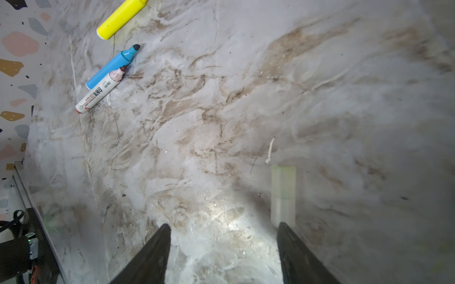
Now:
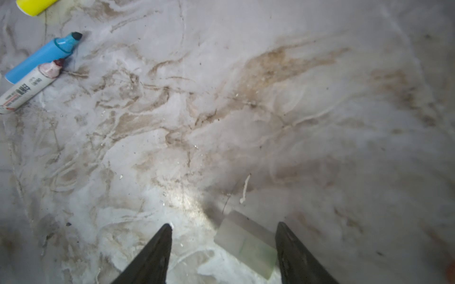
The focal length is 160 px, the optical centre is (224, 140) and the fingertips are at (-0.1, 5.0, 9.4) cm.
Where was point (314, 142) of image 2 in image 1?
[332, 101]
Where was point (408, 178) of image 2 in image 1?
[427, 123]
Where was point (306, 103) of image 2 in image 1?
[322, 69]
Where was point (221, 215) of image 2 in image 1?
[249, 175]
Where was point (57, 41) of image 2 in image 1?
[123, 53]
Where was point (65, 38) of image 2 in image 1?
[128, 50]
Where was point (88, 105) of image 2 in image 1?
[142, 99]
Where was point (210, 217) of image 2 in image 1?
[239, 178]
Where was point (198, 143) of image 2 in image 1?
[229, 116]
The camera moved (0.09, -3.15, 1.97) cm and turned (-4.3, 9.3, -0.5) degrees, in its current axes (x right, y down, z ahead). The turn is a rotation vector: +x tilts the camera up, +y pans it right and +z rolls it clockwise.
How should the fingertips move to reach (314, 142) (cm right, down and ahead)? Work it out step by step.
In image 1: (332, 101)
Lens distortion: small
With the camera's turn undone = (332, 101) rotated by (4.3, -9.3, 0.5) degrees = (300, 93)
Shift in y = 93 - 142 = -49 px
Pixels from centre = 93 - 140 = -47 px
Depth = (focal length · move down - pixels from centre · move ahead) / shift = (160 · (-3.15) - (-47) · 1.97) / (-49) = (-504 - (-92.59)) / (-49) = -411.41 / (-49) = 8.4 cm
Right of the camera = (x - centre x) · depth / focal length = (314 - 224) · 8.4 / 160 = 4.7 cm
Down from the camera = (y - centre y) · depth / focal length = (142 - 140) · 8.4 / 160 = 0.1 cm
Offset = (right, down, depth) - fingertips = (4.7, 0.1, 8.4) - (-0.1, 5.0, 9.4) = (4.8, -4.9, -1.0) cm
Would closing now pinch that exact spot? no
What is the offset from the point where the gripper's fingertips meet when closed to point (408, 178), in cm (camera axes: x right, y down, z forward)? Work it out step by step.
In image 1: (427, 123)
Lens distortion: small
With the camera's turn undone = (427, 123) rotated by (4.3, -9.3, 0.5) degrees = (372, 116)
Shift in y = 116 - 178 = -62 px
Pixels from centre = 116 - 140 = -24 px
Depth = (focal length · move down - pixels from centre · move ahead) / shift = (160 · (-3.15) - (-24) · 1.97) / (-62) = (-504 - (-47.28)) / (-62) = -456.72 / (-62) = 7.4 cm
Right of the camera = (x - centre x) · depth / focal length = (408 - 224) · 7.4 / 160 = 8.5 cm
Down from the camera = (y - centre y) · depth / focal length = (178 - 140) · 7.4 / 160 = 1.8 cm
Offset = (right, down, depth) - fingertips = (8.5, 1.8, 7.4) - (-0.1, 5.0, 9.4) = (8.6, -3.2, -2.0) cm
Would closing now pinch that exact spot? no
